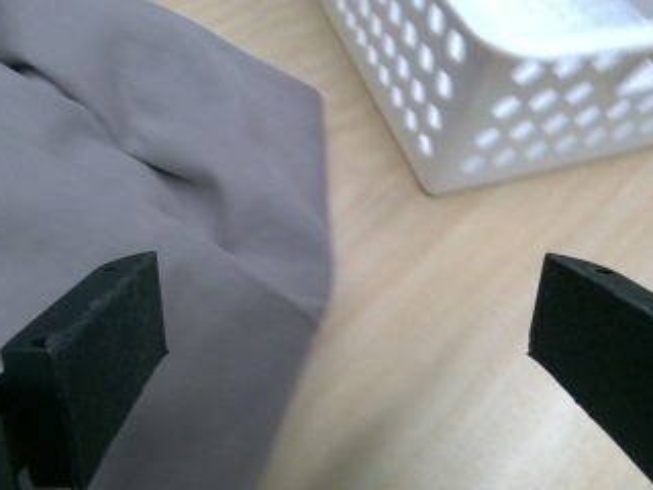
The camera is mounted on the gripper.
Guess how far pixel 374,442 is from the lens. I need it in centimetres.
Approximately 14.8cm.
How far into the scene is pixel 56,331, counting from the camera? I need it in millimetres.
Approximately 61mm.
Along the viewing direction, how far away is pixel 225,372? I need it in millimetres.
Approximately 137mm.
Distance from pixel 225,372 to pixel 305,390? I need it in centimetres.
Approximately 3.2cm.
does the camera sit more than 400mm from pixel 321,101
No.
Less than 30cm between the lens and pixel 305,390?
Yes.
